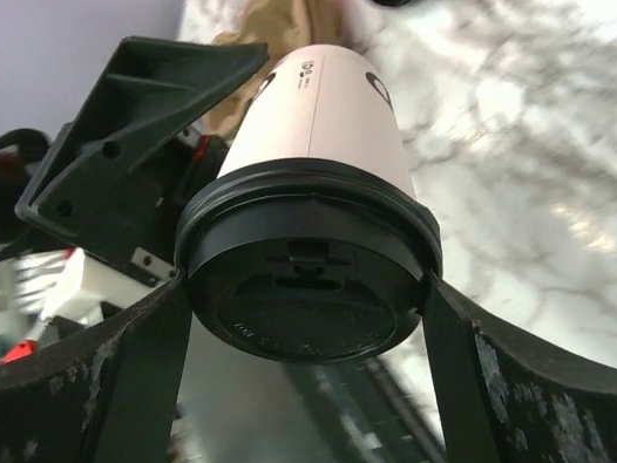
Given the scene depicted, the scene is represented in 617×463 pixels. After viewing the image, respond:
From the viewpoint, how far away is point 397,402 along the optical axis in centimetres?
45.2

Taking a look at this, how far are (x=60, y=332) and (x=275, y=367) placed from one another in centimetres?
41.5

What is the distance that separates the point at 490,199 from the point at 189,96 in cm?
24.0

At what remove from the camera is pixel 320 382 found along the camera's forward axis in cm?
54.3

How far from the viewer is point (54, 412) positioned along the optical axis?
0.238 ft

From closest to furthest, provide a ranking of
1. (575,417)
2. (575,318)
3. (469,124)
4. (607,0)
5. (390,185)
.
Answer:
(575,417) < (390,185) < (607,0) < (575,318) < (469,124)

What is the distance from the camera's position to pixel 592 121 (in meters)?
0.283

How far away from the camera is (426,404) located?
420 millimetres

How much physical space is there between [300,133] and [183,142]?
14.9cm

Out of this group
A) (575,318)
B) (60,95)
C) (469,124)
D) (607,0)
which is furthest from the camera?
(60,95)

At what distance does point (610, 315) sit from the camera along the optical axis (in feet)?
0.945

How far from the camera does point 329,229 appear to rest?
0.385ft

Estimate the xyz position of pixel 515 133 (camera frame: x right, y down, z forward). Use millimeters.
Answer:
(149, -71, 324)

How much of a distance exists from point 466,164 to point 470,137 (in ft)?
0.070

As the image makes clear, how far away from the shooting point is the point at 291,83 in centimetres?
18.0

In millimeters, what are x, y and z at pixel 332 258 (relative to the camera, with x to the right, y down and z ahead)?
(6, 7, 122)

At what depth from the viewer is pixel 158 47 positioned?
0.739ft

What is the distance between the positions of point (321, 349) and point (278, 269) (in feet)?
0.158

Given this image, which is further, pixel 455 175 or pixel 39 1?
pixel 39 1

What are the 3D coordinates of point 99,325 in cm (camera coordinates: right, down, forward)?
(-4.6, 2.1, 10.4)

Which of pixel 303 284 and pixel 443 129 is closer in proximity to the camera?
pixel 303 284

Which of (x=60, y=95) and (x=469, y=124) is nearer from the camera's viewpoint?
(x=469, y=124)

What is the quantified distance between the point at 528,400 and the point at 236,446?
29.83 inches
